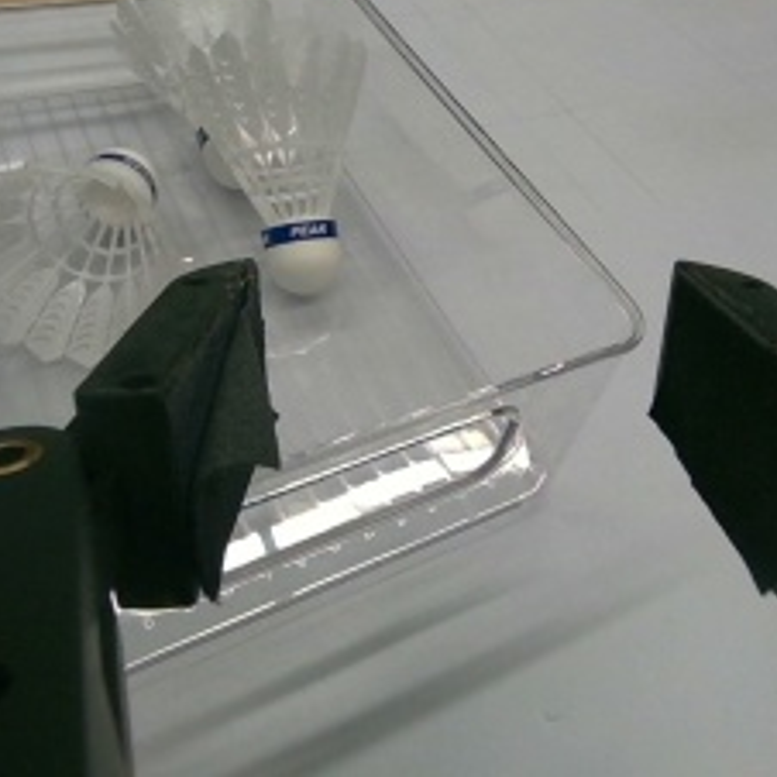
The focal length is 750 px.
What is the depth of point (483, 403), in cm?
15.8
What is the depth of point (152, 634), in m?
0.19
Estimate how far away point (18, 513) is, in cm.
6.5
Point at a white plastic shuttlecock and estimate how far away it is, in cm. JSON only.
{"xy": [60, 259], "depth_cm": 24.5}
